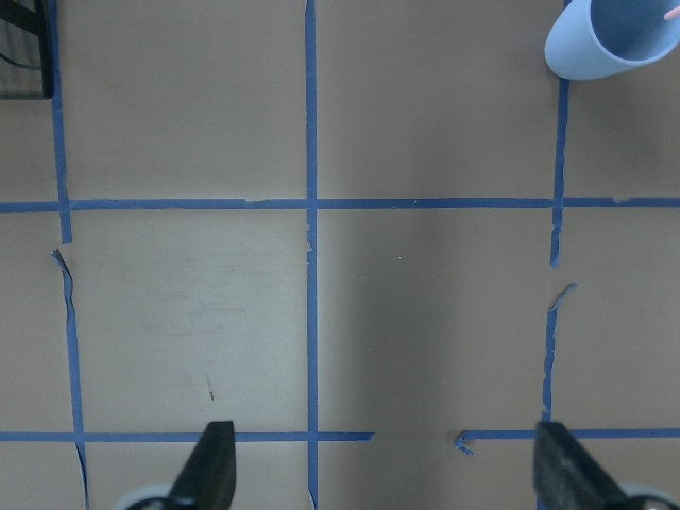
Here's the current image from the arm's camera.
Find the distance between the surface at <63, 286> and the camera. Measure in mm.
490 mm

Find the distance between the surface at <152, 243> and the camera. Measure in mm.
486 mm

Find the distance between the surface at <159, 395> and the camera. Measure in mm.
505 mm

Find the distance between the surface at <140, 486> and the camera. Measure in mm.
517 mm

Find the distance between the surface at <138, 115> and the camera. Measure in mm.
470 mm

Find the distance between the surface at <184, 150> and the camera. Measure in mm.
475 mm

Can you tell how far the surface at <562, 85> is from the camera in mm?
470 mm

